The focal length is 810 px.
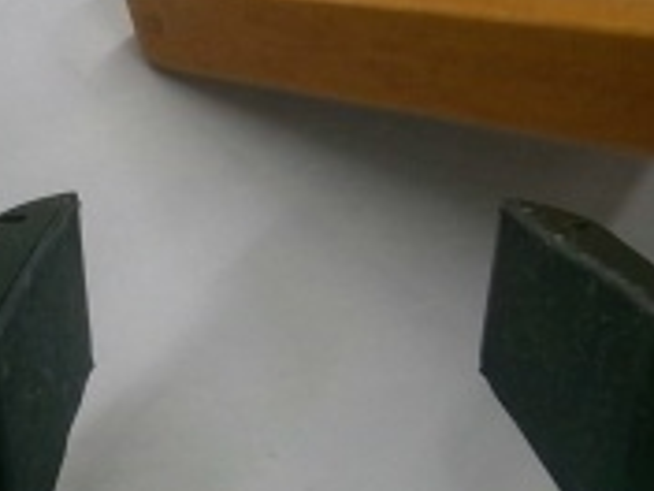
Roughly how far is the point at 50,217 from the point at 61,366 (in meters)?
0.02

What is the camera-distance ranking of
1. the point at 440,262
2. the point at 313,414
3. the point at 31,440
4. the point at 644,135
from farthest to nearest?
the point at 440,262 > the point at 313,414 > the point at 644,135 > the point at 31,440

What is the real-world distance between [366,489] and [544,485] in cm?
3.3

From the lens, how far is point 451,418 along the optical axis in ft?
0.48

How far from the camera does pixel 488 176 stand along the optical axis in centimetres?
18.4

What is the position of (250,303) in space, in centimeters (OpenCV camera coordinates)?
(-1.4, 1.1, 14.8)

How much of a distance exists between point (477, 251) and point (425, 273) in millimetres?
14

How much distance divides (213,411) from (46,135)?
2.61 inches

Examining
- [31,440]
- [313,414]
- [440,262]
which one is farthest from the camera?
[440,262]

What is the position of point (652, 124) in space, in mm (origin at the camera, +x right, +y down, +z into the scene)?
(43, -16, 115)

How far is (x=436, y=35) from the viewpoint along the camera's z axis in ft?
0.43

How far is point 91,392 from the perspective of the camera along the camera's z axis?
12.9 centimetres

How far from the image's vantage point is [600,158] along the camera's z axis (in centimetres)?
19.7

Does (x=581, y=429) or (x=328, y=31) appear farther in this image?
(x=328, y=31)

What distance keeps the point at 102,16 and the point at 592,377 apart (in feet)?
0.45

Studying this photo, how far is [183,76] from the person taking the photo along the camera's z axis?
176 mm

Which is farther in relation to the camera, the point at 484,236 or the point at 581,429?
the point at 484,236

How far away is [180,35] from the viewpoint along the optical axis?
0.533 ft

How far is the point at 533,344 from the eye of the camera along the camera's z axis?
0.10m

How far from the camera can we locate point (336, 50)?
14.2 centimetres

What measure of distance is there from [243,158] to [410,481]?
7.3 cm

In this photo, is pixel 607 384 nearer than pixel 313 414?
Yes

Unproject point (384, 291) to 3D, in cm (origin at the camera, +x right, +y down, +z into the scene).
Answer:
(1.1, 0.9, 15.8)
